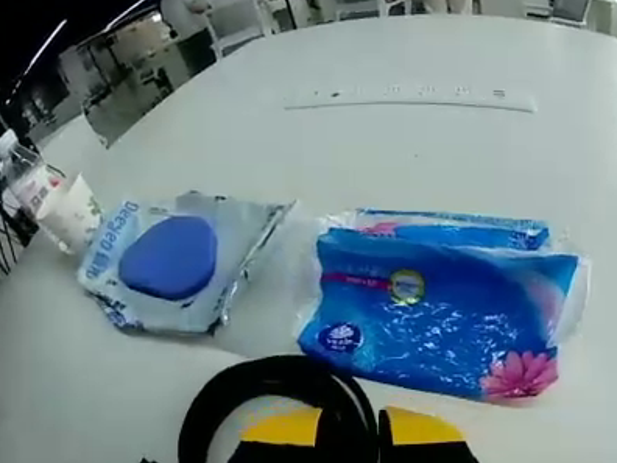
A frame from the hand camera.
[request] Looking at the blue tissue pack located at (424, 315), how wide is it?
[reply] 69mm.
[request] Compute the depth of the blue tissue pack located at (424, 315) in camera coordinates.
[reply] 157mm.
